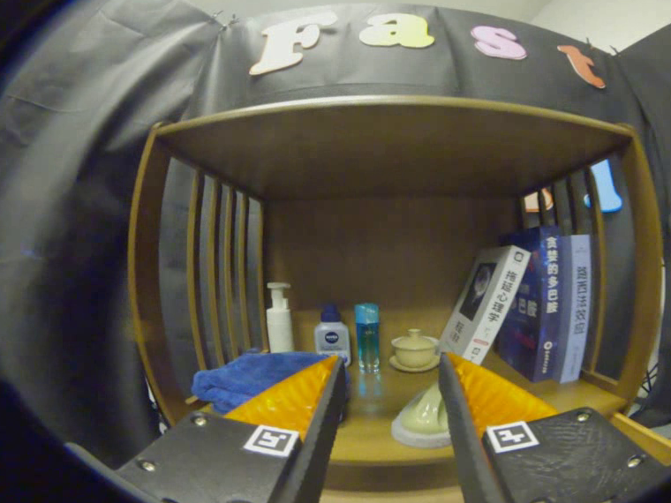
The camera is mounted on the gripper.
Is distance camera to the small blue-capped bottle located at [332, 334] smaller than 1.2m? yep
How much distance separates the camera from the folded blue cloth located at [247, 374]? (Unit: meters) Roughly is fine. roughly 0.34m
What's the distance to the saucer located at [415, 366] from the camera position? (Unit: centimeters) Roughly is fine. roughly 44cm
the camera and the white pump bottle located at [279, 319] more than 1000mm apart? nope
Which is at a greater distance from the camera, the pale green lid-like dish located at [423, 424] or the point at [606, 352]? the point at [606, 352]
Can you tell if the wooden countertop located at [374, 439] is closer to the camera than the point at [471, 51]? yep
